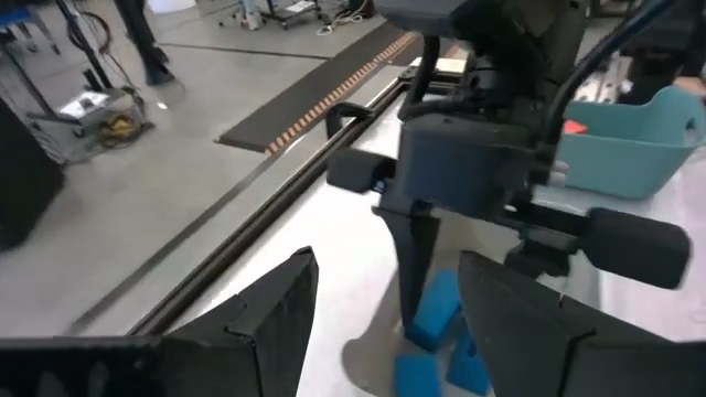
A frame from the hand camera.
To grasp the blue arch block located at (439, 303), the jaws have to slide right.
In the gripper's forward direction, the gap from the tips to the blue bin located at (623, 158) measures 26.7 centimeters.
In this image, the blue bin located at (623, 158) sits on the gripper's right.
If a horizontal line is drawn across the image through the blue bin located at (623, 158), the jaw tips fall below it.
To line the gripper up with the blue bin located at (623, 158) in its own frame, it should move 26.8 centimeters right and 2.7 centimeters down.
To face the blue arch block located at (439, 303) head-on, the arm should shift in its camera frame down.
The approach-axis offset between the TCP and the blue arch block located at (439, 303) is 15.4 centimeters.
